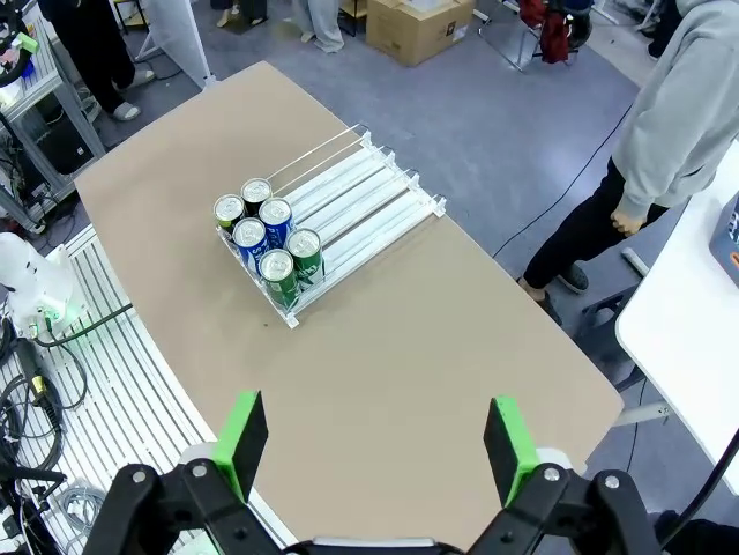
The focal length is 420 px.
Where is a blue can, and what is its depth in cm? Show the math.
Location: (275, 213)
Edge pixels: (265, 227), (292, 217)
Size in pixels = sqrt((292 - 265)^2 + (227 - 217)^2) = 29 px
True size: about 4.5 cm
Distance = focal length * true size / size in pixels = 420 * 4.5 / 29 = 65.2 cm
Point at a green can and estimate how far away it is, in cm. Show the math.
Location: (275, 265)
Edge pixels: (265, 282), (295, 275)
Size in pixels = sqrt((295 - 265)^2 + (282 - 275)^2) = 31 px
True size: about 4.6 cm
Distance = focal length * true size / size in pixels = 420 * 4.6 / 31 = 62.3 cm
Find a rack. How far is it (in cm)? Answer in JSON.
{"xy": [363, 202], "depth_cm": 81.0}
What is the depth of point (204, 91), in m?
0.932
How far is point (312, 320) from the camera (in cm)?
71.8
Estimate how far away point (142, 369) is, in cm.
79.6
